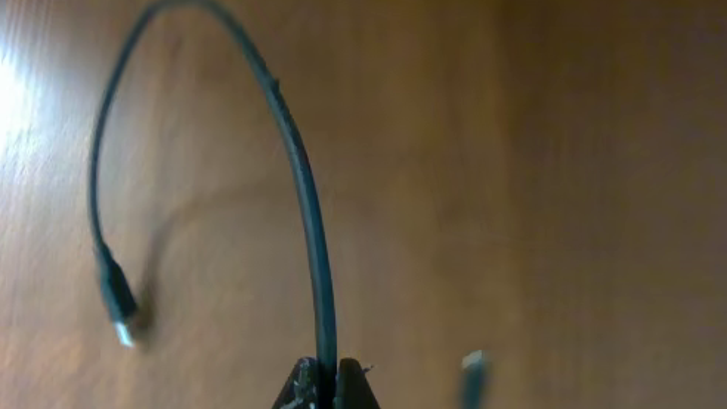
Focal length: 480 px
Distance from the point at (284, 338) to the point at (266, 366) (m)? About 0.018 m.
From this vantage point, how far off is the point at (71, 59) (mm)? The point at (71, 59) sits about 279 mm away.
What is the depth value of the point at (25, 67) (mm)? Close to 272 mm.
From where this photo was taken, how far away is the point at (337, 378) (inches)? Depth: 3.2 in.
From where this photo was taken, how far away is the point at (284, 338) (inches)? That's 10.4 in.
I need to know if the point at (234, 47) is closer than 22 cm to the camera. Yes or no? no
